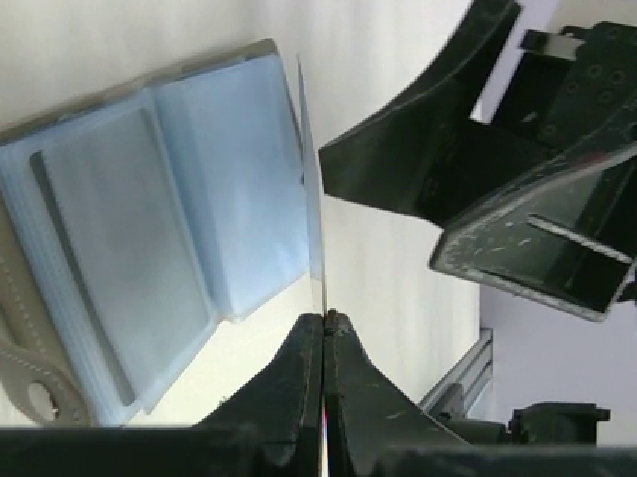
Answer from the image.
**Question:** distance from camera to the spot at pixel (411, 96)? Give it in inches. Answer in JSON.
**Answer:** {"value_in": 9.4}

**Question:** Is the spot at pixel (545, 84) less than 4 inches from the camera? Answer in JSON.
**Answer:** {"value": false}

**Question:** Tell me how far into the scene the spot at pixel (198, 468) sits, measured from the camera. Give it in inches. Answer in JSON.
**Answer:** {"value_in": 1.3}

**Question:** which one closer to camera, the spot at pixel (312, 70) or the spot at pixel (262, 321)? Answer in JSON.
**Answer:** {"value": "spot at pixel (262, 321)"}

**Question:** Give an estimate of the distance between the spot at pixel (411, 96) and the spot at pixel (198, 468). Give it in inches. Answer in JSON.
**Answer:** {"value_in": 8.8}

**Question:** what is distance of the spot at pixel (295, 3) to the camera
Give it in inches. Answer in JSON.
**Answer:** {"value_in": 12.5}

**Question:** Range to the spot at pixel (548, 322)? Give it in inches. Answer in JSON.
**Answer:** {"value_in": 31.8}

